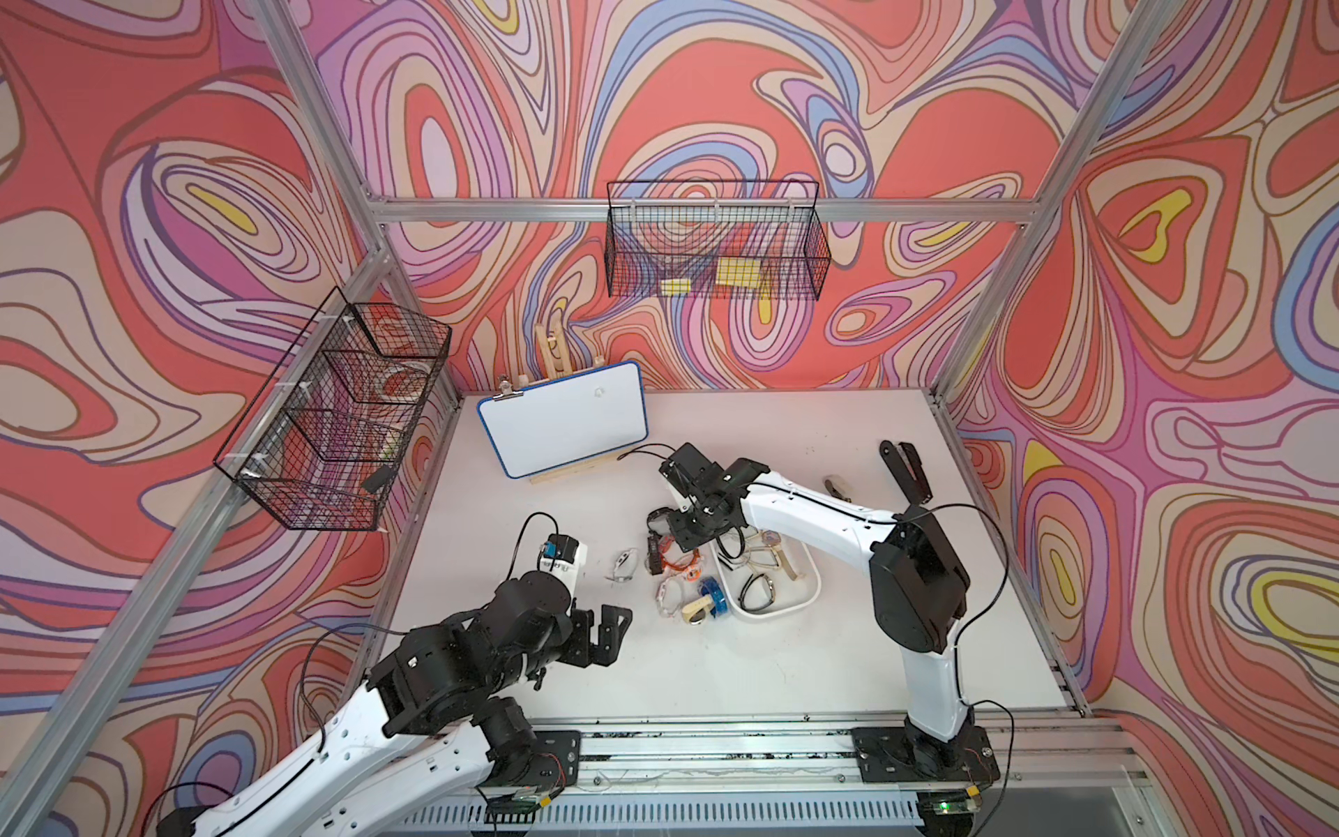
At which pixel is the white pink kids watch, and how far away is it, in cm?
(667, 595), 90.5 cm
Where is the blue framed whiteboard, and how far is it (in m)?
(562, 421), 0.912 m
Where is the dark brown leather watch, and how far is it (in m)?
(654, 554), 0.906 m
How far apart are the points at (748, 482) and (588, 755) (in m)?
0.488
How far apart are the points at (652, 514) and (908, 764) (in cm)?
55.5
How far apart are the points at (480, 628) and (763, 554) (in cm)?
57.3
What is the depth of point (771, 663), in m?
0.838
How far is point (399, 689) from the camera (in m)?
0.451
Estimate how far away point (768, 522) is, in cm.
62.2
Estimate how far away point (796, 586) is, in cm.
91.7
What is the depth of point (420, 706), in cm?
43.9
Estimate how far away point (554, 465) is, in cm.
104.3
